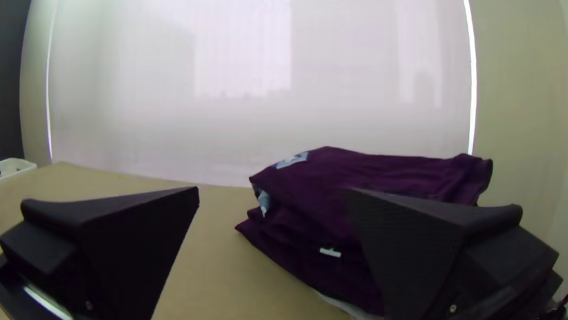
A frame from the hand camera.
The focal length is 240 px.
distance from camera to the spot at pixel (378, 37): 57.4 centimeters.
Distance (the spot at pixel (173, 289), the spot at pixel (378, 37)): 72.7 centimeters.
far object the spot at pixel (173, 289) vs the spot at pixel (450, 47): The spot at pixel (450, 47).
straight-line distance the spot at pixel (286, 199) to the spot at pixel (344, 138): 42.6 centimeters.
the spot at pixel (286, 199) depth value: 27.6 centimeters.
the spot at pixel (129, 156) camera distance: 73.9 centimeters.
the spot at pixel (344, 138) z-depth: 65.3 centimeters.
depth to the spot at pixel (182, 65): 64.7 centimeters.
